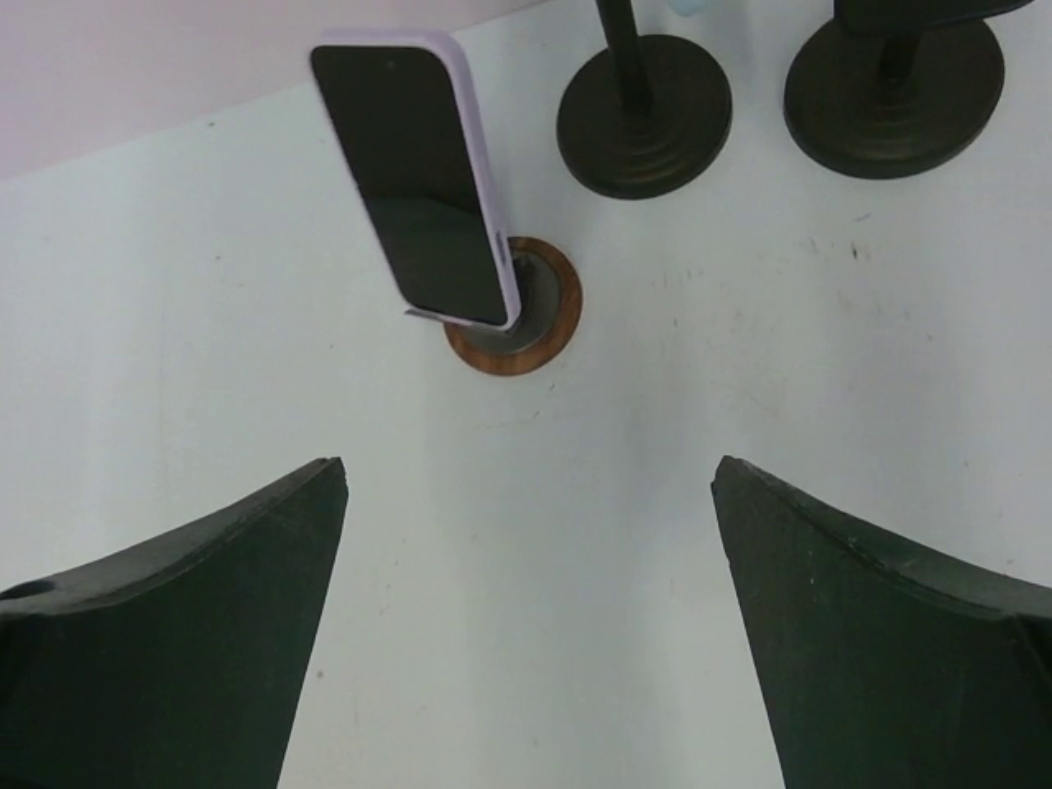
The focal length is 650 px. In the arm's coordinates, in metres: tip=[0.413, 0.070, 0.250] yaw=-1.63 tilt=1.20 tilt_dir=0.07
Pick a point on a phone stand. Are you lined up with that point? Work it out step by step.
Phone stand: at (549, 286)
Where the gripper would land, going straight down: (666, 542)
Gap right in the picture ≈ -0.062 m
Gap up in the picture ≈ 0.160 m
Picture right, in the arm's axes = (cos(yaw), sin(yaw)) = (cos(-1.63), sin(-1.63)) = (-0.059, -0.998)
Picture up, in the arm's axes = (-sin(yaw), cos(yaw)) = (0.998, -0.059)
Move = gap right × picture right + gap up × picture up = -0.062 × (-0.059, -0.998) + 0.160 × (0.998, -0.059) = (0.163, 0.052) m
Target = tip + move = (0.413, 0.070) + (0.163, 0.052) = (0.576, 0.122) m
Length of the move = √(0.163² + 0.052²) = 0.171 m
Lined up (within 0.02 m)? 0.171 ≥ 0.02, so no
